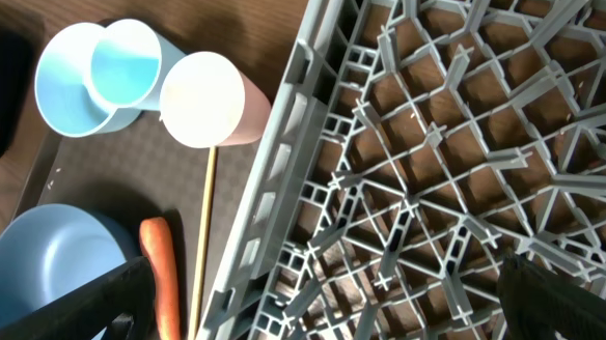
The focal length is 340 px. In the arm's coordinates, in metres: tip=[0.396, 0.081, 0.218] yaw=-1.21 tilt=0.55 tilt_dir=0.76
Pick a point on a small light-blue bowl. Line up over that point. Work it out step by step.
Small light-blue bowl: at (64, 245)
Spot straight below the gripper: (384, 215)
Error right in the picture ≈ -0.374 m
Error up in the picture ≈ -0.046 m
Picture right, in the arm's axes = (cos(yaw), sin(yaw)) = (cos(-1.21), sin(-1.21)) = (0.353, -0.936)
Picture up, in the arm's axes = (-sin(yaw), cos(yaw)) = (0.936, 0.353)
Move = error right × picture right + error up × picture up = -0.374 × (0.353, -0.936) + (-0.046) × (0.936, 0.353) = (-0.175, 0.334) m
Goal = tip + move = (0.396, 0.081) + (-0.175, 0.334) = (0.221, 0.415) m
Length of the move = √((-0.175)² + 0.334²) = 0.377 m
Lined up before the move (within 0.02 m)? 0.377 ≥ 0.02, so no
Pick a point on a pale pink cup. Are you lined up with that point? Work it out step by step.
Pale pink cup: at (214, 105)
Spot straight below the gripper: (384, 215)
Error right in the picture ≈ -0.148 m
Error up in the picture ≈ 0.100 m
Picture right, in the arm's axes = (cos(yaw), sin(yaw)) = (cos(-1.21), sin(-1.21)) = (0.353, -0.936)
Picture up, in the arm's axes = (-sin(yaw), cos(yaw)) = (0.936, 0.353)
Move = error right × picture right + error up × picture up = -0.148 × (0.353, -0.936) + 0.100 × (0.936, 0.353) = (0.041, 0.174) m
Goal = tip + move = (0.396, 0.081) + (0.041, 0.174) = (0.437, 0.255) m
Length of the move = √(0.041² + 0.174²) = 0.179 m
Lined up (within 0.02 m)? 0.179 ≥ 0.02, so no
